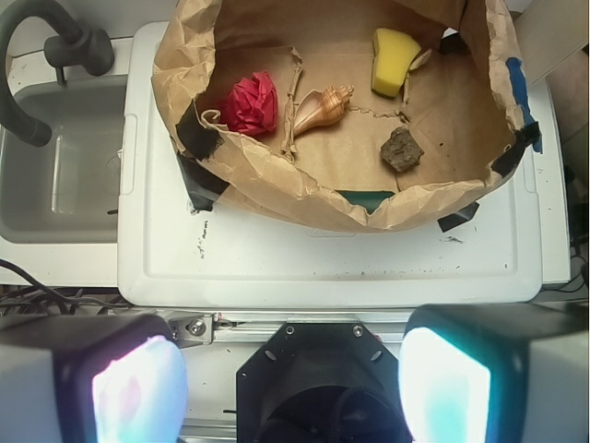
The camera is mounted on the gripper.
Between the rock seen at (401, 149) and the grey sink seen at (55, 175), the nearer to the camera turns out to be the rock.
The white lid seen at (323, 269) is at a depth of 290 mm.
Looking through the camera, pixel (436, 130) is about 291 mm away.
In camera coordinates, pixel (301, 100) has a depth of 299 mm.
The distance from the camera to pixel (33, 240) comes out to 330 mm.
Of pixel (558, 272) and pixel (20, 50), the one farther from the camera is pixel (20, 50).
The distance from pixel (436, 130) to the white lid seen at (323, 269) is 175 mm.
Along the optical axis, pixel (242, 391) lies beyond pixel (450, 189) by 93 mm.
